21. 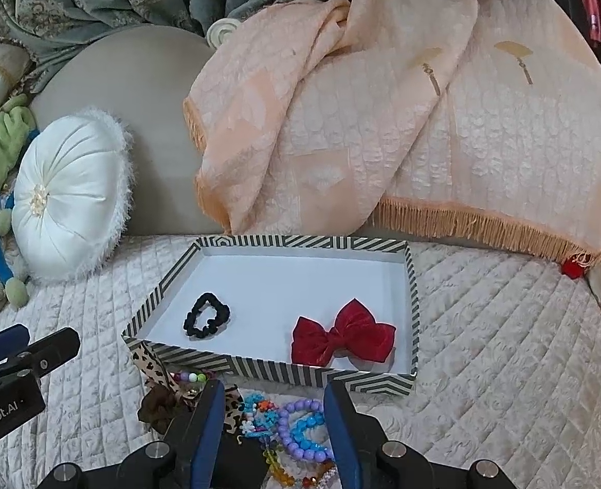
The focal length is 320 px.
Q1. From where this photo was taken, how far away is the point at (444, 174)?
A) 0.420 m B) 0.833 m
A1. A

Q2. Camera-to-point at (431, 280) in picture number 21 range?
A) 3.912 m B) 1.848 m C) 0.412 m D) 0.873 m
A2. C

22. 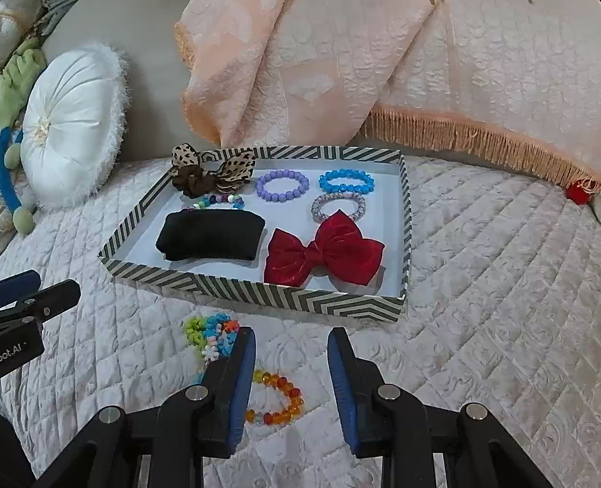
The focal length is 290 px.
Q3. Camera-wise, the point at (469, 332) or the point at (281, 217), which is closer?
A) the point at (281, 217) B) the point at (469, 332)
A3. B

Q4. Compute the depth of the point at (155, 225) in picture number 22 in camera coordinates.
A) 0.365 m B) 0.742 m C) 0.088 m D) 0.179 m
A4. A

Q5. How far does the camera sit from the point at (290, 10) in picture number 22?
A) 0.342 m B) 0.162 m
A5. A

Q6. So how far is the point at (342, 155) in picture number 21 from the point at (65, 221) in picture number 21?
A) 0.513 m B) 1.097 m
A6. A

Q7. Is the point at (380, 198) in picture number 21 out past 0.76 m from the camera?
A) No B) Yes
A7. A

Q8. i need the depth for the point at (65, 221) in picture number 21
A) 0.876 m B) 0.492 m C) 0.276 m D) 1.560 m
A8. B

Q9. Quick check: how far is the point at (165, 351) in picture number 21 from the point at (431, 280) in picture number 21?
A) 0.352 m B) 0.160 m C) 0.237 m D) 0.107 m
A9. A

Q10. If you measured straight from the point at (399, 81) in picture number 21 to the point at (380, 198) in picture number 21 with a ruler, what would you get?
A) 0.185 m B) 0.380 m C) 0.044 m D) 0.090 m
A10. A

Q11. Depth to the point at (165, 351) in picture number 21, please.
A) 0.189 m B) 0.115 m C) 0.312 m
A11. C

